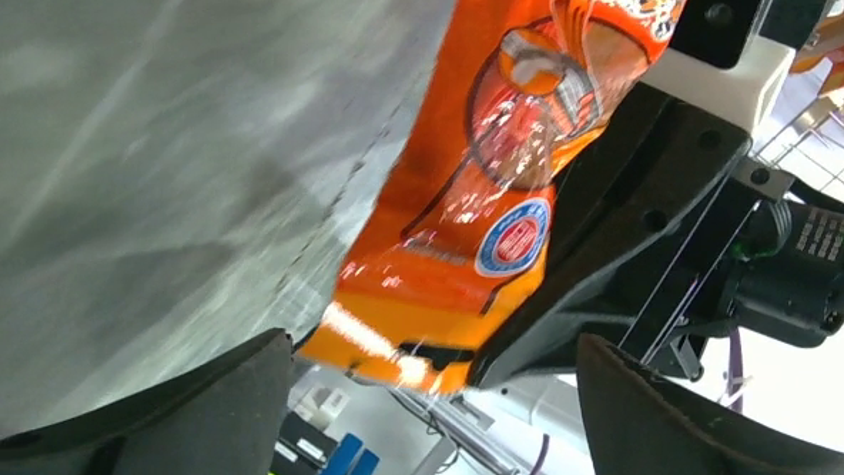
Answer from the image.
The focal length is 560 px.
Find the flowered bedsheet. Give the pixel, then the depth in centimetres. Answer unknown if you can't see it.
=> unknown
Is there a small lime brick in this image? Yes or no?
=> No.
